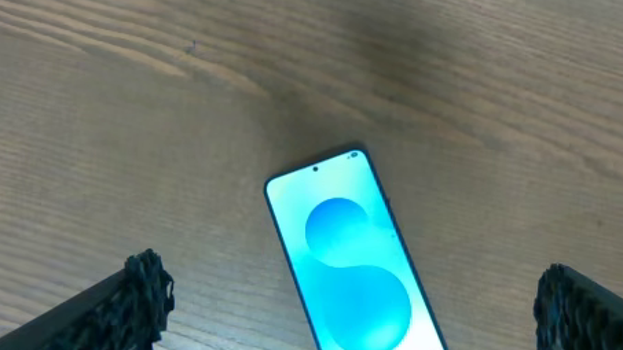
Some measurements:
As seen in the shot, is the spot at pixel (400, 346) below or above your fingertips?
Below.
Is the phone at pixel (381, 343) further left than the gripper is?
No.
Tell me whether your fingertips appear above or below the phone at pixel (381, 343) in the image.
Above.
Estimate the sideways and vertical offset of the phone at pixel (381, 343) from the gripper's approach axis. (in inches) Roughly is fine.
right: 1, down: 7
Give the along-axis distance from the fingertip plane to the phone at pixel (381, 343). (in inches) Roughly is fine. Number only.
5
